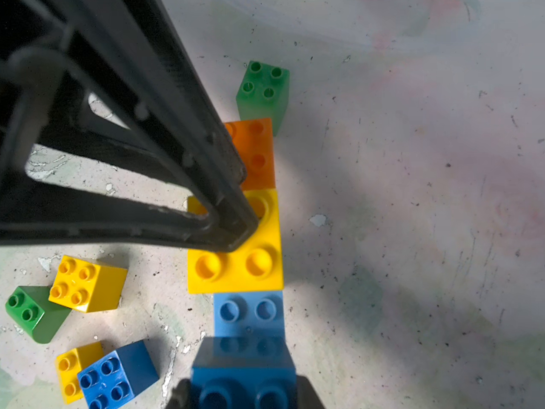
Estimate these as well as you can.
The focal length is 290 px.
To tow the yellow square brick located at (89, 284) further from the centre of the photo, which side of it should the rope be tied to, left or right? left
For someone standing behind the camera and looking the same way, is the yellow square brick located at (89, 284) to their left or right? left
